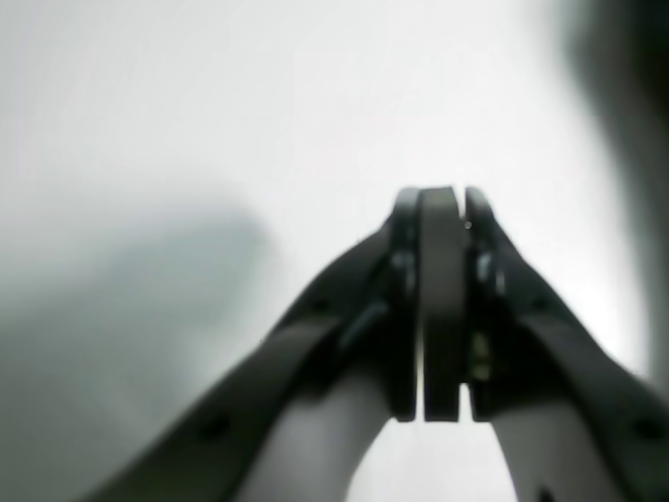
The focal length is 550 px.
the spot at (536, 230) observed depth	16.1 cm.
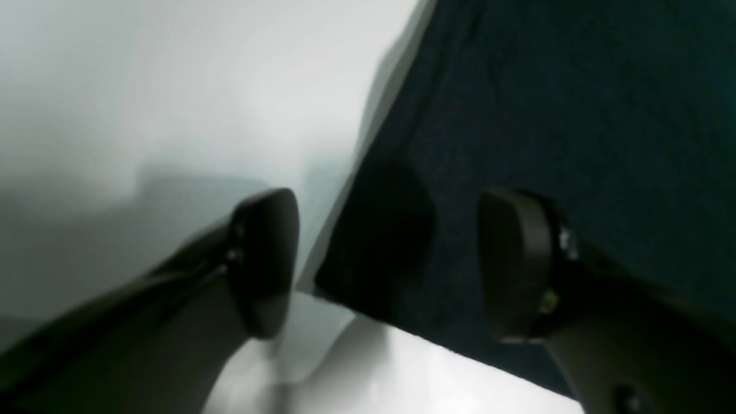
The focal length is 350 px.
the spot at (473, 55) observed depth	15.6 cm.
